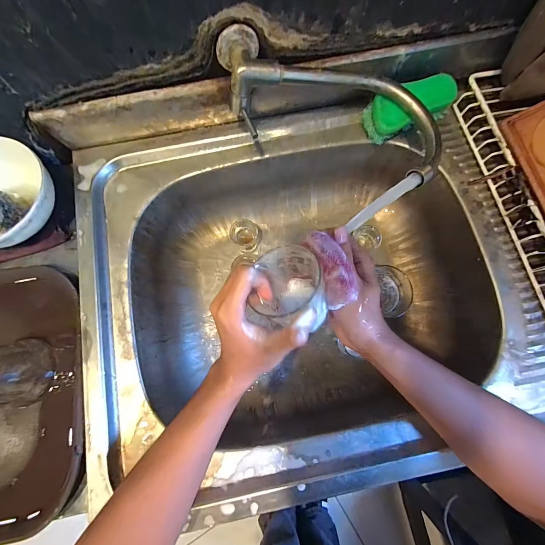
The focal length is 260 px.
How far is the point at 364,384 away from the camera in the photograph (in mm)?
401

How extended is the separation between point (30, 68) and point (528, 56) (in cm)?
58.3

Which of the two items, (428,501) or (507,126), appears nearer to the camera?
(507,126)

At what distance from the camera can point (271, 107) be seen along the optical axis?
36.8 cm

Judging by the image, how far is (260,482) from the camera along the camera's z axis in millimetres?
292

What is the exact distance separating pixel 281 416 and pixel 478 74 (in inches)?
22.38

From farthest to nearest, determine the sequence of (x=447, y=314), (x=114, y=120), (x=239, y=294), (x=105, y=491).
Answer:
(x=447, y=314)
(x=114, y=120)
(x=105, y=491)
(x=239, y=294)

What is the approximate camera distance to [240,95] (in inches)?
12.01

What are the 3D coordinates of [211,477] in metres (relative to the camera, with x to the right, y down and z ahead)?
(-0.069, 0.231, 0.295)

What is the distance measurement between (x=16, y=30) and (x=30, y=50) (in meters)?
0.018

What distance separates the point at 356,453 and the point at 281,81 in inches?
16.79

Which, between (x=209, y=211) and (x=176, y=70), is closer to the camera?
(x=176, y=70)

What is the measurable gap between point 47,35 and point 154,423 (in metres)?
0.419

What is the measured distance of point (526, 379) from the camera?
0.307 m

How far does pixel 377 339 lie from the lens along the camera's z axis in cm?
26.4

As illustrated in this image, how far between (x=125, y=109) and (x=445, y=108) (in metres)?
0.430

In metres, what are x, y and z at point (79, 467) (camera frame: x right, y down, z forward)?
(-0.215, 0.218, 0.292)

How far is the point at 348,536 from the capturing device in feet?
2.957

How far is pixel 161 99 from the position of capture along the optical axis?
320mm

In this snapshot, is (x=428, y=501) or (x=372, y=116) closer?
(x=372, y=116)

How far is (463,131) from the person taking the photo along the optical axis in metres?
0.376

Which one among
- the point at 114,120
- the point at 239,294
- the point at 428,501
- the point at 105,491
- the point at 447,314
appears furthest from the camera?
the point at 428,501

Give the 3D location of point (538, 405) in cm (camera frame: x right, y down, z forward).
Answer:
(30.7, 15.4, 30.2)
